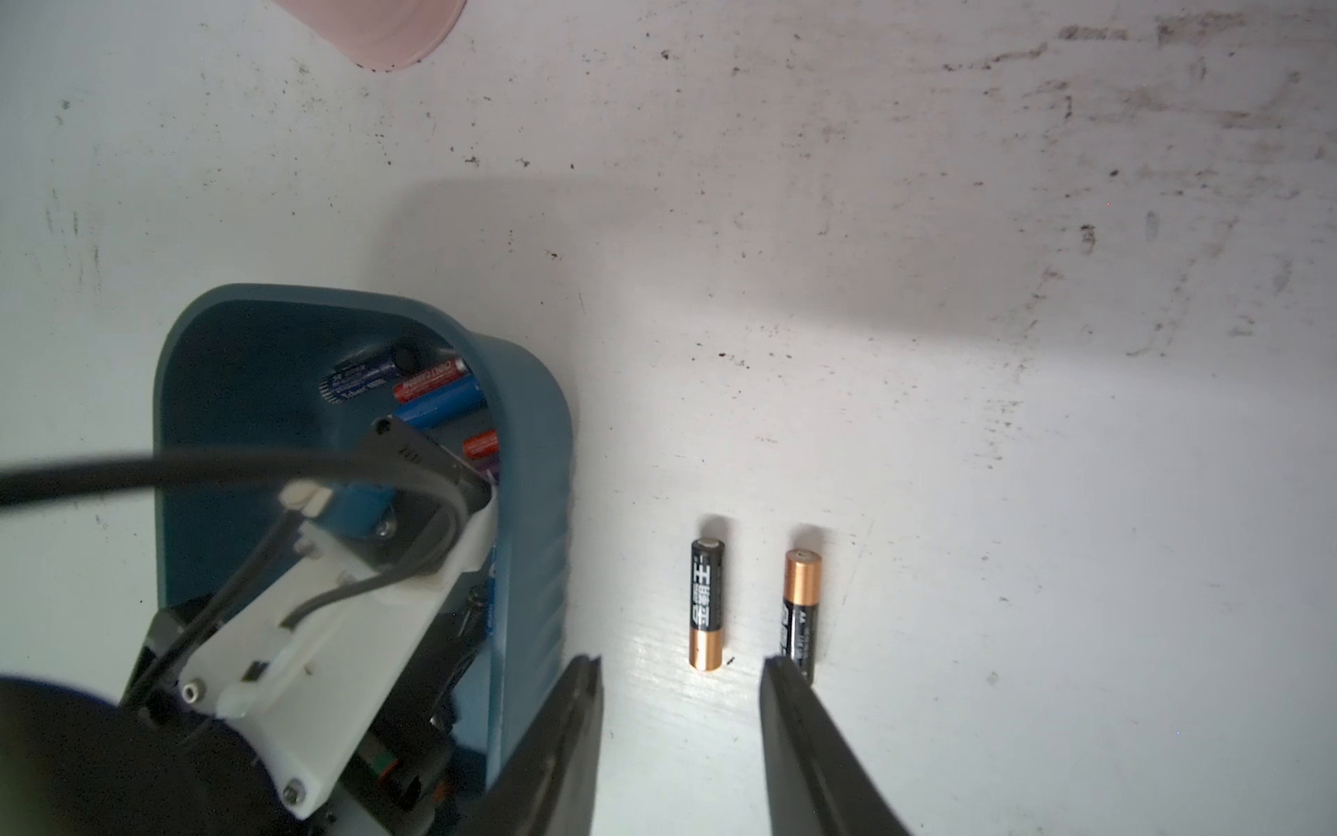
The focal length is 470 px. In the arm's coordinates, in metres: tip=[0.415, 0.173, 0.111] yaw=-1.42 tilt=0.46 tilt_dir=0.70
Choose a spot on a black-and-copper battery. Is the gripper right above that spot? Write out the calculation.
Black-and-copper battery: at (707, 550)
Spot straight below the gripper: (734, 529)
Error right in the image ≈ -0.009 m
Error up in the image ≈ -0.006 m
Image right, in the arm's axes = (cos(yaw), sin(yaw)) = (cos(-1.42), sin(-1.42)) = (0.150, -0.989)
Image up, in the arm's axes = (-sin(yaw), cos(yaw)) = (0.989, 0.150)
Move = error right · image right + error up · image up = -0.009 · (0.150, -0.989) + (-0.006) · (0.989, 0.150) = (-0.007, 0.008) m
Goal = tip + move = (0.415, 0.173) + (-0.007, 0.008) = (0.408, 0.181) m
Length of the move = √((-0.007)² + 0.008²) = 0.011 m
Lined up (within 0.02 m)? 0.011 < 0.02, so yes
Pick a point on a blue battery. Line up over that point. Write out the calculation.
Blue battery: at (457, 398)
Spot straight below the gripper: (734, 529)
Error right in the image ≈ -0.123 m
Error up in the image ≈ 0.049 m
Image right, in the arm's axes = (cos(yaw), sin(yaw)) = (cos(-1.42), sin(-1.42)) = (0.150, -0.989)
Image up, in the arm's axes = (-sin(yaw), cos(yaw)) = (0.989, 0.150)
Move = error right · image right + error up · image up = -0.123 · (0.150, -0.989) + 0.049 · (0.989, 0.150) = (0.030, 0.129) m
Goal = tip + move = (0.415, 0.173) + (0.030, 0.129) = (0.445, 0.302) m
Length of the move = √(0.030² + 0.129²) = 0.132 m
Already lined up (within 0.02 m)? 0.132 ≥ 0.02, so no
